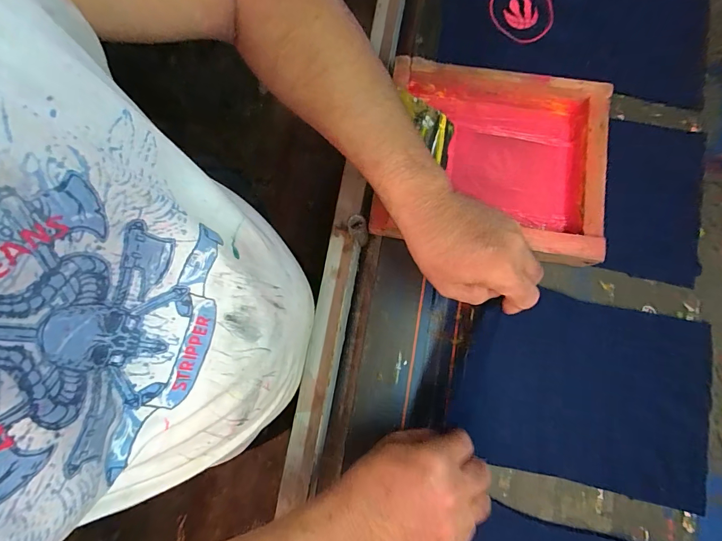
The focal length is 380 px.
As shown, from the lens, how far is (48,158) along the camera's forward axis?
7.55 inches

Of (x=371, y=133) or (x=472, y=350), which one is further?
(x=472, y=350)

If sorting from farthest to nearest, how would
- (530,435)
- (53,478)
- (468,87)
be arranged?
1. (468,87)
2. (530,435)
3. (53,478)

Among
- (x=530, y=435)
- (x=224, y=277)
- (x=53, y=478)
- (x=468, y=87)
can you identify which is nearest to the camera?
(x=53, y=478)

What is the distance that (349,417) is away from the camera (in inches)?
17.82

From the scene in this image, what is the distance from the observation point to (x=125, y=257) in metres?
0.236

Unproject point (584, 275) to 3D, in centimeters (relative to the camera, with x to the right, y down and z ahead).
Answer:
(26.8, 0.6, 45.1)

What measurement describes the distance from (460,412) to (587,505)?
0.544 feet

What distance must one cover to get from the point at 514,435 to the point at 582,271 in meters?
0.209

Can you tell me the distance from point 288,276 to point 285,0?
0.227 metres

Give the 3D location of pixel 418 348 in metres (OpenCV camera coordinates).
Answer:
(0.068, 0.091, 0.442)

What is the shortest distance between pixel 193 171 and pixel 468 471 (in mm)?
330

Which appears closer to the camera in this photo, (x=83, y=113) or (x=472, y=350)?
(x=83, y=113)

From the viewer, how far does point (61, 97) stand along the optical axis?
200 mm

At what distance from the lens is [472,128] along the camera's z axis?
496 millimetres

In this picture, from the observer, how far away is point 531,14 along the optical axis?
20.24 inches

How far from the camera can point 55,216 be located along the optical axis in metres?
0.197

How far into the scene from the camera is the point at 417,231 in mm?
329

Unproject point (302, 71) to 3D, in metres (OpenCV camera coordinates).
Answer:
(-0.046, -0.155, 0.296)

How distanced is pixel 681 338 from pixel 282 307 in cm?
45.4

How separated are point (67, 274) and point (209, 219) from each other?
0.102 m

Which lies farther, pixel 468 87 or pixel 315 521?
pixel 468 87

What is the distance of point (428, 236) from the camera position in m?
0.326
